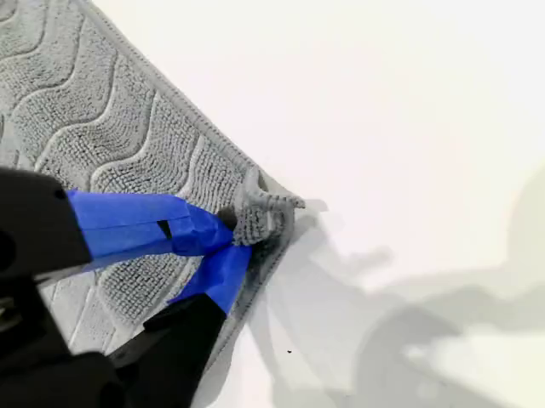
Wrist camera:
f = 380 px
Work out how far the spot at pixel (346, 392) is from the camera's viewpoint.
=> The range from the camera to the spot at pixel (346, 392) is 5.3 inches.
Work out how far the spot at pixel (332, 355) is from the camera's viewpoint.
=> The range from the camera to the spot at pixel (332, 355) is 5.4 inches.
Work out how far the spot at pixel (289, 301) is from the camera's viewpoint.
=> The range from the camera to the spot at pixel (289, 301) is 5.6 inches.
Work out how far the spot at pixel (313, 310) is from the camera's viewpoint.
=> The range from the camera to the spot at pixel (313, 310) is 5.5 inches.
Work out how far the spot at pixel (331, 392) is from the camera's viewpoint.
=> The range from the camera to the spot at pixel (331, 392) is 5.4 inches.
